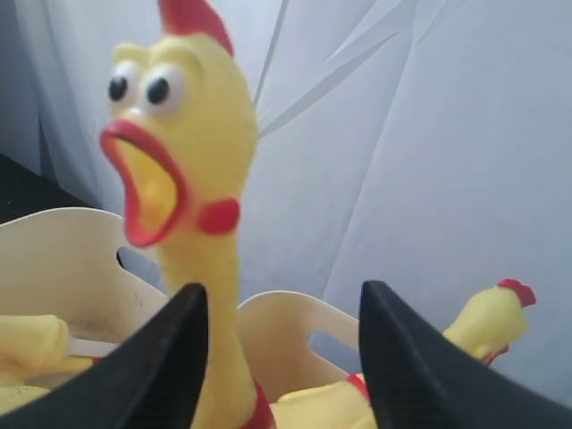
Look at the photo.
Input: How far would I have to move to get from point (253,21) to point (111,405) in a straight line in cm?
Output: About 43.8 centimetres.
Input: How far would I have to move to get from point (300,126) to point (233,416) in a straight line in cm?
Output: About 32.4 centimetres.
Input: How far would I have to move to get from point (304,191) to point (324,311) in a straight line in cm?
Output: About 15.8 centimetres.
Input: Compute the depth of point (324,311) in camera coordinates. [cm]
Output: About 37.1 centimetres.
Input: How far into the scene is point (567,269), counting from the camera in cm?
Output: About 37.9 centimetres.
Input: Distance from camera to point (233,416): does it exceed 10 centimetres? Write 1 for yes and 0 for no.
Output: 1
